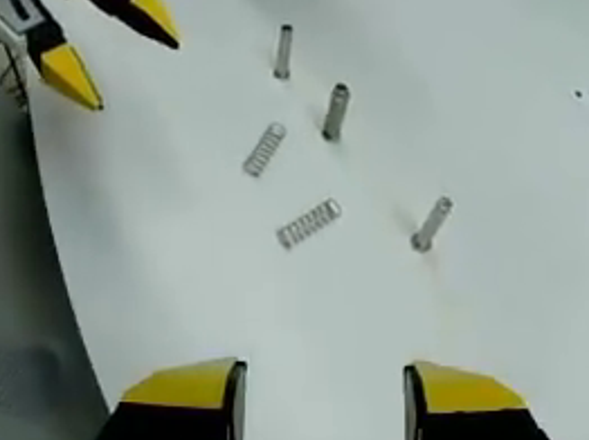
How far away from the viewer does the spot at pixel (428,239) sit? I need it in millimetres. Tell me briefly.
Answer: The distance from the camera to the spot at pixel (428,239) is 354 mm.
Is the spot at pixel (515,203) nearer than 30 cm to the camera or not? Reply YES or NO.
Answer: NO
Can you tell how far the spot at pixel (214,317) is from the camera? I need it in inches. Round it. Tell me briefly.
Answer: The spot at pixel (214,317) sits 13 in from the camera.
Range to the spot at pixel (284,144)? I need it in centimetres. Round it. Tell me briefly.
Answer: The distance between the lens and the spot at pixel (284,144) is 41 cm.
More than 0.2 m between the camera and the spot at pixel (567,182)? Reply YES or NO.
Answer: YES
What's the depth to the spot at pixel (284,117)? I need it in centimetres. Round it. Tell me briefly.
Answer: The estimated depth of the spot at pixel (284,117) from the camera is 43 cm.
